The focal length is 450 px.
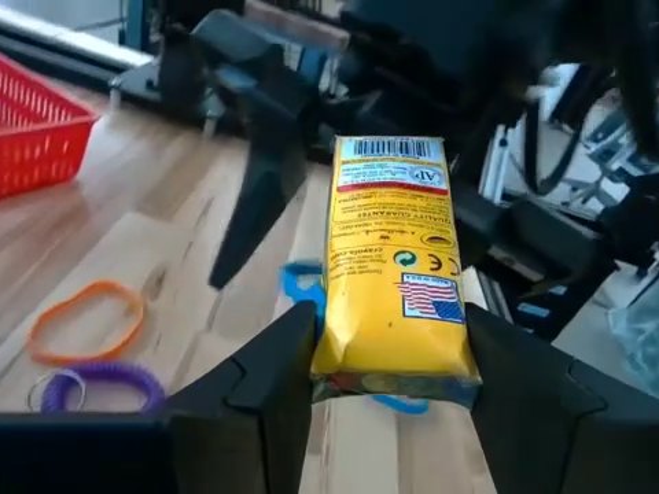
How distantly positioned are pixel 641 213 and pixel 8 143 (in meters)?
0.664

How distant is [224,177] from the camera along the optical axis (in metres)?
0.447

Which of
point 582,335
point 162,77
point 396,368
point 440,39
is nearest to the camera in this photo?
point 396,368

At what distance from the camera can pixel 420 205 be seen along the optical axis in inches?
4.55

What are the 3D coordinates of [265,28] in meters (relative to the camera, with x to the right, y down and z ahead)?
(-0.027, -0.092, 0.186)

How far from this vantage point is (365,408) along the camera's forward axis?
26.8 cm

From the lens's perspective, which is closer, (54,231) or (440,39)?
(440,39)

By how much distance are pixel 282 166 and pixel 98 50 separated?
21.68 inches

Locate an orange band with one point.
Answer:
(88, 319)

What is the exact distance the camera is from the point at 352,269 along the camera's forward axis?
10.2 cm

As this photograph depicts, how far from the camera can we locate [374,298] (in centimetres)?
9.5

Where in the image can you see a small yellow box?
[396,261]

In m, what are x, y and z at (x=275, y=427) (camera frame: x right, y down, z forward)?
(-0.008, 0.028, 0.069)

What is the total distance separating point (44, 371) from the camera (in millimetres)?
229

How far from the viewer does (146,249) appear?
0.326 metres

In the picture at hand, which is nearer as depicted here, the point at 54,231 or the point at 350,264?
the point at 350,264

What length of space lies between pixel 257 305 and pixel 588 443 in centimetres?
27.1

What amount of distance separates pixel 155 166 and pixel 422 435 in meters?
0.331

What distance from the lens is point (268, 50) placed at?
179mm
